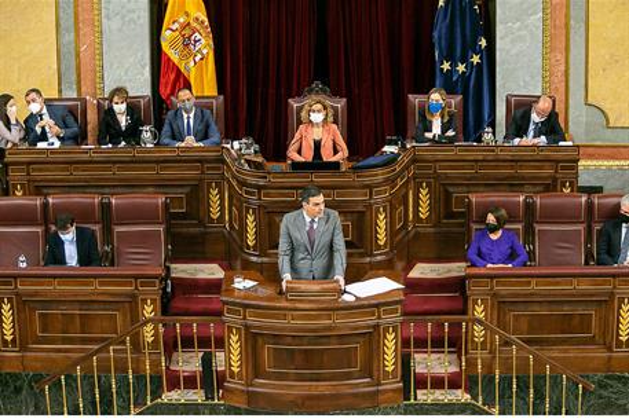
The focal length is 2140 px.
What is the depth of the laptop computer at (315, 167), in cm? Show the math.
Edges: (290, 166), (340, 166)
Real size ≈ 38.5 cm
Apparent size = 340 - 290 = 50 px
Distance from the camera = focal length * real size / apparent size = 2140 * 38.5 / 50 = 1647.8 cm
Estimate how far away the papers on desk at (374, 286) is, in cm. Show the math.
Edges: (344, 289), (404, 286)
Real size ≈ 37.8 cm
Apparent size = sqrt((404 - 344)^2 + (289 - 286)^2) = 60 px
Distance from the camera = focal length * real size / apparent size = 2140 * 37.8 / 60 = 1348.2 cm
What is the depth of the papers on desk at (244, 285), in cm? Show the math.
Edges: (232, 284), (257, 284)
Real size ≈ 16.3 cm
Apparent size = 257 - 232 = 25 px
Distance from the camera = focal length * real size / apparent size = 2140 * 16.3 / 25 = 1395.3 cm
